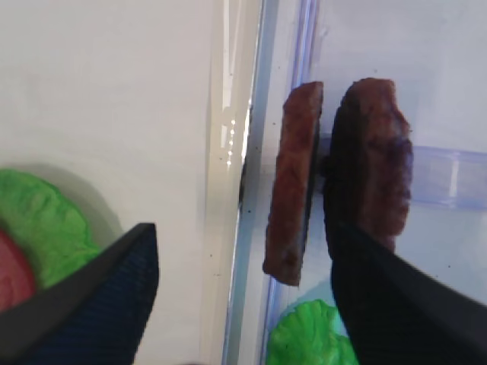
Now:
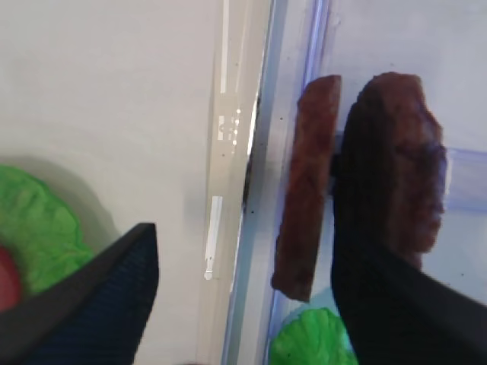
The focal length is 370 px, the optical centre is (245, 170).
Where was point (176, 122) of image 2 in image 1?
[176, 128]
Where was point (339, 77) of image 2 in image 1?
[321, 83]
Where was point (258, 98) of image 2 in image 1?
[251, 105]
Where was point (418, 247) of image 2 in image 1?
[390, 230]
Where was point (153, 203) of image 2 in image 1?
[156, 204]
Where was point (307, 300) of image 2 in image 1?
[295, 284]
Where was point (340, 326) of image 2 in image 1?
[331, 314]
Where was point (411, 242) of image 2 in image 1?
[384, 226]
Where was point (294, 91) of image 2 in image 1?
[285, 98]
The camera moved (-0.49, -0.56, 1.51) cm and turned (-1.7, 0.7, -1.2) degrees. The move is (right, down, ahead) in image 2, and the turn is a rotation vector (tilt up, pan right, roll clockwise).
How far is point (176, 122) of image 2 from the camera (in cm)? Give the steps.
Same point in image 1: (176, 128)
Lens distortion: small
With the camera's turn undone = (176, 128) rotated by (1.7, -0.7, 1.2) degrees = (172, 115)
Shift in y = 115 − 122 = -7 px, too small to triangulate
Depth ≈ 20.3 cm
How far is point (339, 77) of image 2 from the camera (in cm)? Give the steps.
Same point in image 1: (321, 83)
Lens distortion: small
With the camera's turn undone = (321, 83) rotated by (1.7, -0.7, 1.2) degrees = (319, 73)
Shift in x = 319 − 339 = -20 px
Pixels from centre = 319 − 245 = 74 px
Depth = (focal length × move right − pixels from centre × move ahead) ÷ shift = (370 × (-0.49) − 74 × 1.51) ÷ (-20) = (-181.3 − 111.74) ÷ (-20) = -293.04 ÷ (-20) = 14.7 cm
